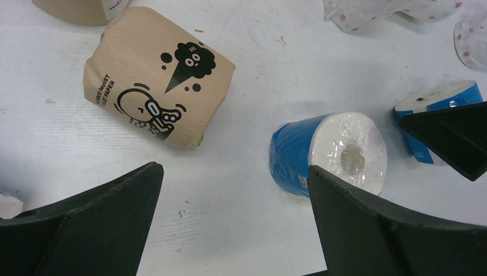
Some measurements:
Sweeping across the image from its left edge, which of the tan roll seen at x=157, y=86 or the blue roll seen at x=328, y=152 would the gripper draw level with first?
the tan roll
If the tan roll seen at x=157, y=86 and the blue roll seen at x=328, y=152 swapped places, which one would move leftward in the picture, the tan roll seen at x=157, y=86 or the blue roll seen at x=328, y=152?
the blue roll
